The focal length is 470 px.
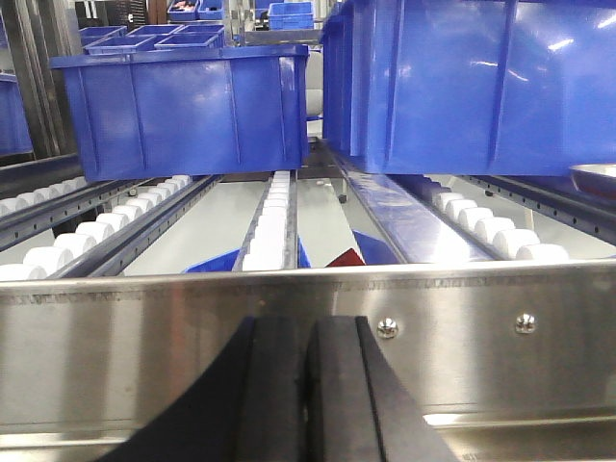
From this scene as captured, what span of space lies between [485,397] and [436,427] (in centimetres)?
2.6

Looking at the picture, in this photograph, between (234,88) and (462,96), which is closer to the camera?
(462,96)

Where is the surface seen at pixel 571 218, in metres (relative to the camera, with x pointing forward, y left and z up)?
(0.439, -0.251, -0.008)

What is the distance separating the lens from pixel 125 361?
0.679 feet

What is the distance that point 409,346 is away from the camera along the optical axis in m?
0.208

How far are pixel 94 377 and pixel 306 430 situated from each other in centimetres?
16.5

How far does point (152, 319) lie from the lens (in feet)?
0.663

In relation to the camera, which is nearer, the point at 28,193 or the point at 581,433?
the point at 581,433

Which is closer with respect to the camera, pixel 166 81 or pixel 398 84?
pixel 398 84

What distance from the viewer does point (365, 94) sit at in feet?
1.584

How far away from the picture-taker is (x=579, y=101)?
1.480 feet

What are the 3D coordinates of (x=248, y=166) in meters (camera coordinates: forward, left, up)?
(0.694, 0.069, 0.064)

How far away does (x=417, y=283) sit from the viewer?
20.3cm

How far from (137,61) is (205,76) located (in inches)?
3.64

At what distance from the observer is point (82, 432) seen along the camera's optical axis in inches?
8.43

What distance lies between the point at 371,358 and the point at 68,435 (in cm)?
18.5

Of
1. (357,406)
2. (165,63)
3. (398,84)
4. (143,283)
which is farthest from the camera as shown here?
(165,63)

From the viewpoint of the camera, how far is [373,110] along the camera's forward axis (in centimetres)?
46.6

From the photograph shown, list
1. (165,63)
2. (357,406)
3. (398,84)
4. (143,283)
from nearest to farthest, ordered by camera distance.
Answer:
(357,406) < (143,283) < (398,84) < (165,63)

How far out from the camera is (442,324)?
0.205 m

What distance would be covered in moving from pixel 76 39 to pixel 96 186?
33.8 cm

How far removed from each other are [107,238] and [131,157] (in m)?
0.314

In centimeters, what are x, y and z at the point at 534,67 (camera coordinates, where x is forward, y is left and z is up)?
(44.5, -22.0, 13.2)
